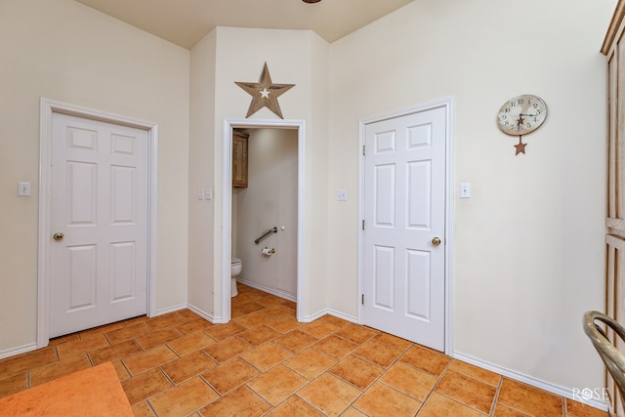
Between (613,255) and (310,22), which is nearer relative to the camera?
(613,255)

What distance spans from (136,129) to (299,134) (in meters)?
1.64

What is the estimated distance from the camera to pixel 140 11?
2.49 metres

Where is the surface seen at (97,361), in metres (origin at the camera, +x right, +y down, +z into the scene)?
(-1.57, 1.12, 2.02)

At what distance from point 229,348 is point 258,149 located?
2.52 metres

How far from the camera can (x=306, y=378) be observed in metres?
1.85

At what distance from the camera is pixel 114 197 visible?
2654mm

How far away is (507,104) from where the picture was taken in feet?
6.18

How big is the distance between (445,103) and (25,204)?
10.9 feet

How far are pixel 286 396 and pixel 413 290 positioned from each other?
129 cm

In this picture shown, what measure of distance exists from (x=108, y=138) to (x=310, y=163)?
1909mm

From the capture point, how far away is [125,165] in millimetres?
2711

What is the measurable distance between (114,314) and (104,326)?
12cm

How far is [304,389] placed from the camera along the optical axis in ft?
5.74

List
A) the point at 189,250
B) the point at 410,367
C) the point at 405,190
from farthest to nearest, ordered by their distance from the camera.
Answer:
the point at 189,250 → the point at 405,190 → the point at 410,367

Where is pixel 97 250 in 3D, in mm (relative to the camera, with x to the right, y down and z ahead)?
(-1997, 389, 2568)

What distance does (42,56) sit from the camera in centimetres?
220

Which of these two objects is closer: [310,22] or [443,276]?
[443,276]

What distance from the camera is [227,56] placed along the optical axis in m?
2.71

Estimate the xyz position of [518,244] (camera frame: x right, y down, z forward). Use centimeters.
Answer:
(139, 24, 187)

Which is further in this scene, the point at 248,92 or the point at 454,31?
the point at 248,92

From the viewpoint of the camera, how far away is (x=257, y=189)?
3.86 meters

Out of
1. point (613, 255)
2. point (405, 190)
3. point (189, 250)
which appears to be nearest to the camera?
point (613, 255)
